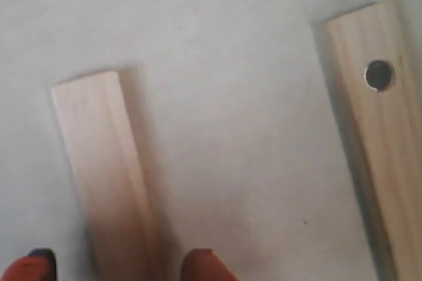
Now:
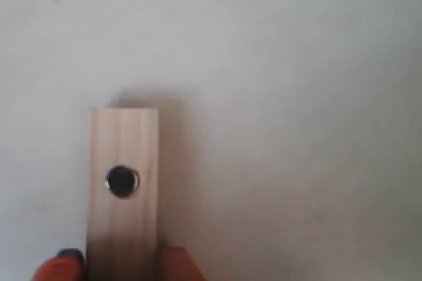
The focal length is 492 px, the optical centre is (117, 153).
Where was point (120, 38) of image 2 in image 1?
out of view
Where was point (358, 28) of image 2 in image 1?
out of view
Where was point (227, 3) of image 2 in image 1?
out of view
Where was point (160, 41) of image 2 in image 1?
out of view
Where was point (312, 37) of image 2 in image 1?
out of view
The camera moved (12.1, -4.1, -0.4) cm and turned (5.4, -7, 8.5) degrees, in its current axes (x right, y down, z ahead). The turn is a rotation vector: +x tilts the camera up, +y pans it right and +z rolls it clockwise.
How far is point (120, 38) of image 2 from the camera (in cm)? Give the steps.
Match in image 1: out of view, so can't triangulate
Estimated depth ≈ 12.8 cm
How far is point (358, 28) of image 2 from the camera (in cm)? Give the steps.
Match in image 1: out of view, so can't triangulate
Estimated depth ≈ 12.5 cm
